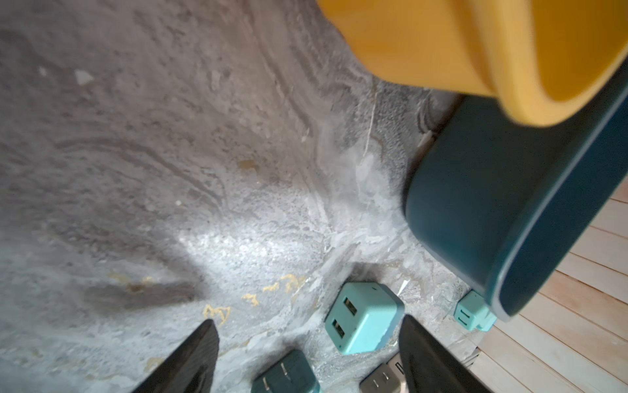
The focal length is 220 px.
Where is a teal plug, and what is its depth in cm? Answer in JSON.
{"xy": [365, 315], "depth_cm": 14.0}
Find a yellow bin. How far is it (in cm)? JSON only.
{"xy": [404, 33], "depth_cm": 5.7}
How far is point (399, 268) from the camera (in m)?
0.188
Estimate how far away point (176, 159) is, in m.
0.077
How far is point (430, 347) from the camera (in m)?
0.074
